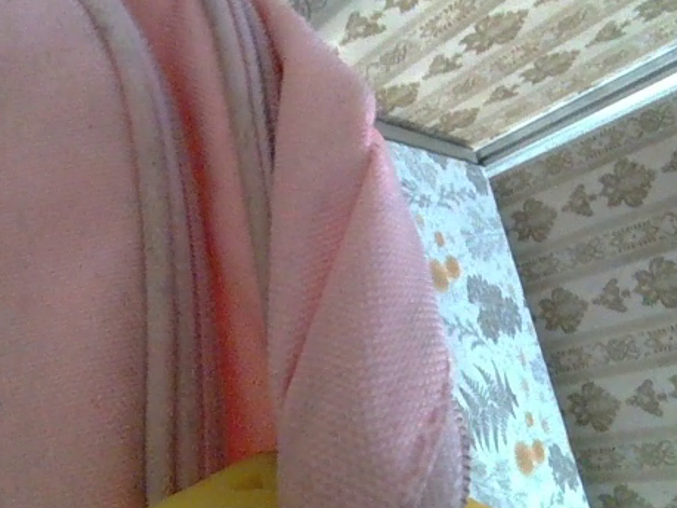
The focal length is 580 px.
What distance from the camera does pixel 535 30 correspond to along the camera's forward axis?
0.630m

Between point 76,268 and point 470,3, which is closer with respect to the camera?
point 76,268

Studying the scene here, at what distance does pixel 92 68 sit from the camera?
0.120m

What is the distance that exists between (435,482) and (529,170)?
2.947 ft

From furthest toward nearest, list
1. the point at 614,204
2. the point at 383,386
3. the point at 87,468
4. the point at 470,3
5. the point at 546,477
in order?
the point at 614,204
the point at 546,477
the point at 470,3
the point at 87,468
the point at 383,386

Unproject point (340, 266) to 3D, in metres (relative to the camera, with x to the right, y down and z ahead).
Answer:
(0.000, 0.002, 0.074)

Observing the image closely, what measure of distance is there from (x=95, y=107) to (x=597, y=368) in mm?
838

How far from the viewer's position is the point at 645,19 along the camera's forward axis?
665mm

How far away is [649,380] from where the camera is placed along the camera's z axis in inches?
30.58

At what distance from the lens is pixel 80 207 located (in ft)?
0.368

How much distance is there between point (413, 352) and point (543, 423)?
2.463 ft

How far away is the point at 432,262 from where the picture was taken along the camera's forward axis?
680mm

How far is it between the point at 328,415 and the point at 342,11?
1.670ft

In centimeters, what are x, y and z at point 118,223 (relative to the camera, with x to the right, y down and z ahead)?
(-4.3, -0.6, 11.0)

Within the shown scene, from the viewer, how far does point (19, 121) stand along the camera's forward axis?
0.390ft

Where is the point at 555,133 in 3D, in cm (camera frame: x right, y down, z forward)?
(31.0, -17.3, 85.1)

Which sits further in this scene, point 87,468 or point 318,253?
point 87,468

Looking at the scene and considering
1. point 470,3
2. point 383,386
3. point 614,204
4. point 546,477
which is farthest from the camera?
point 614,204

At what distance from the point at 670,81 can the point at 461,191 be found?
0.290 metres

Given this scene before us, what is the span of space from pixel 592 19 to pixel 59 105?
0.651 metres

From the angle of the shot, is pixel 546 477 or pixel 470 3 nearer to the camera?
pixel 470 3

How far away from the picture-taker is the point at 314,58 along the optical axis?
3.98 inches

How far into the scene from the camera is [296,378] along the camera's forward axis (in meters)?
0.068
